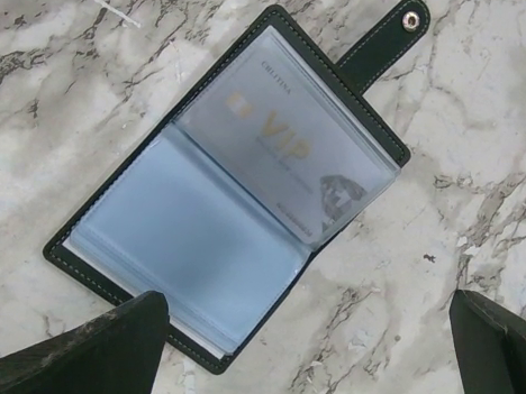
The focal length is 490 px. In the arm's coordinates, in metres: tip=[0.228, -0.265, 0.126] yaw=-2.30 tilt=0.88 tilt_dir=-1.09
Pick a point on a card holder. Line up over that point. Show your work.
Card holder: at (259, 166)
Spot straight below the gripper: (237, 266)
Offset right in the picture ≈ 0.010 m
Offset up in the picture ≈ 0.049 m
Picture right, in the arm's axes = (cos(yaw), sin(yaw)) = (cos(-2.30), sin(-2.30)) = (-0.666, -0.746)
Picture up, in the arm's axes = (-sin(yaw), cos(yaw)) = (0.746, -0.666)
Move = offset right * picture right + offset up * picture up = 0.010 * (-0.666, -0.746) + 0.049 * (0.746, -0.666) = (0.030, -0.040) m
Target = tip + move = (0.228, -0.265) + (0.030, -0.040) = (0.258, -0.305) m
Length of the move = sqrt(0.030^2 + (-0.040)^2) = 0.050 m
Lined up to begin with (within 0.02 m)? 0.050 >= 0.02, so no
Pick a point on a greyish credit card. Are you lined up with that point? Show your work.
Greyish credit card: at (269, 122)
Spot straight below the gripper: (237, 266)
Offset right in the picture ≈ 0.012 m
Offset up in the picture ≈ 0.069 m
Picture right, in the arm's axes = (cos(yaw), sin(yaw)) = (cos(-2.30), sin(-2.30)) = (-0.666, -0.746)
Picture up, in the arm's axes = (-sin(yaw), cos(yaw)) = (0.746, -0.666)
Move = offset right * picture right + offset up * picture up = 0.012 * (-0.666, -0.746) + 0.069 * (0.746, -0.666) = (0.043, -0.055) m
Target = tip + move = (0.228, -0.265) + (0.043, -0.055) = (0.271, -0.320) m
Length of the move = sqrt(0.043^2 + (-0.055)^2) = 0.070 m
Lined up (within 0.02 m)? 0.070 >= 0.02, so no
